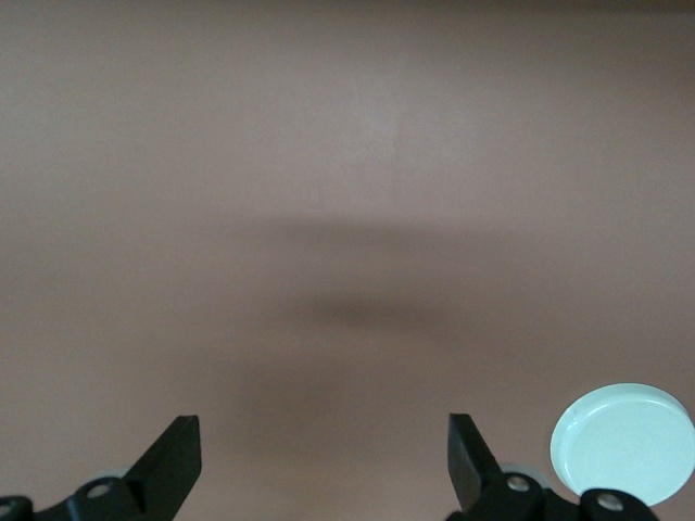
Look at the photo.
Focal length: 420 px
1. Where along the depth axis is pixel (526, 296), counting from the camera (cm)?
51.2
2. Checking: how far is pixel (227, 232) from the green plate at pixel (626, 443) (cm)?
56.7
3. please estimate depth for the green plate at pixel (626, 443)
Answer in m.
0.528
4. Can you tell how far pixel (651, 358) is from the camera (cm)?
52.0
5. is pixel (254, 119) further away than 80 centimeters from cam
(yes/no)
no
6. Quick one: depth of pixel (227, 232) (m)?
0.519
